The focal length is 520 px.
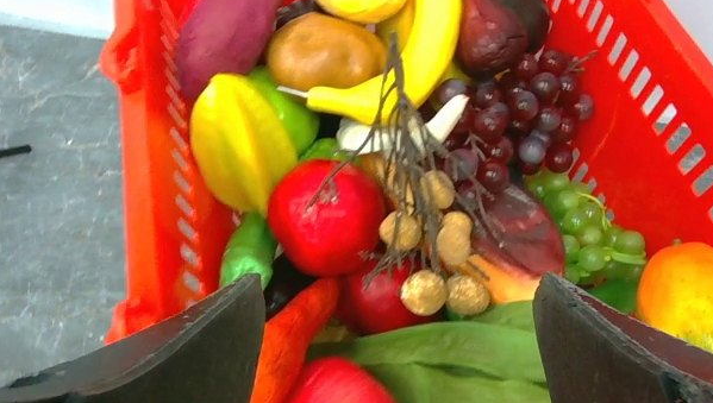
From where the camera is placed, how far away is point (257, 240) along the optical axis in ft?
1.048

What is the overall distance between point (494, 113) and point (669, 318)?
6.32 inches

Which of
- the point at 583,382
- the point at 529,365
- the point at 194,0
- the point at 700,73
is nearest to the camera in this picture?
the point at 583,382

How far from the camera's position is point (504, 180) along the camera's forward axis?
1.087ft

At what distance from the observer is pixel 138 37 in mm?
303

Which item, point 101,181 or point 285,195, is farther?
point 101,181

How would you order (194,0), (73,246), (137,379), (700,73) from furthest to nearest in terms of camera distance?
(73,246) → (194,0) → (700,73) → (137,379)

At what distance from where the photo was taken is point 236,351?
0.123 meters

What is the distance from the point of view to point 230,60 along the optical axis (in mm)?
324

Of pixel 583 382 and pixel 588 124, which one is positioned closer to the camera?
pixel 583 382

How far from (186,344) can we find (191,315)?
0.016m

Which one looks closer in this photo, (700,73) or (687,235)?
(700,73)

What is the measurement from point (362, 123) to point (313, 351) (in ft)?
0.485

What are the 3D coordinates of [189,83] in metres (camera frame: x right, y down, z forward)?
(-0.100, -0.072, 0.328)

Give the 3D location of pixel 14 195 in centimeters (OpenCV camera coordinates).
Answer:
(-33.8, -0.5, 54.4)

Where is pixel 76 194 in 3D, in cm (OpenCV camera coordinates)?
(-27.7, -0.6, 54.1)

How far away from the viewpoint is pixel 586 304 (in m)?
0.109

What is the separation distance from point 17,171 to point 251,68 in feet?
1.176

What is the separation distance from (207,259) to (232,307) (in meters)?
0.177

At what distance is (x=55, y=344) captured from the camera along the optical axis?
0.460 metres

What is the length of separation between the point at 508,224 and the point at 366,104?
0.399ft

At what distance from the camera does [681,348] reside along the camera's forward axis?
8.4 centimetres

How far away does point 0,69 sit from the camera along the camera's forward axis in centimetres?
63.8
